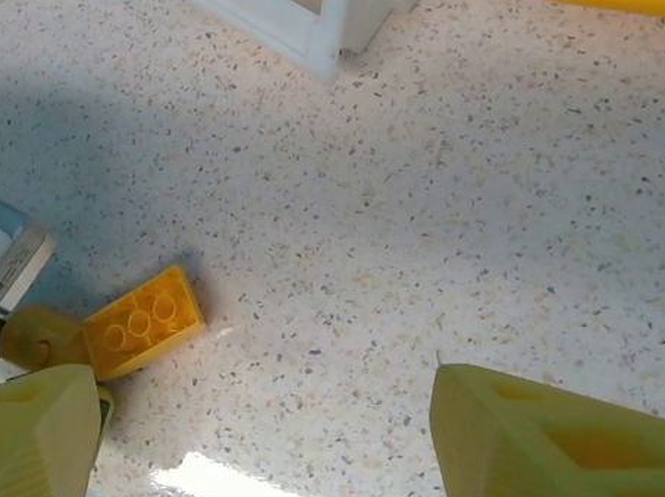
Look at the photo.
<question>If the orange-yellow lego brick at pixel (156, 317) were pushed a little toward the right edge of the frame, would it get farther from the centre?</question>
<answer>no</answer>
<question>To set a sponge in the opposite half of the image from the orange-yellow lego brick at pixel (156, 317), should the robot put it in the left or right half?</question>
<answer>right</answer>
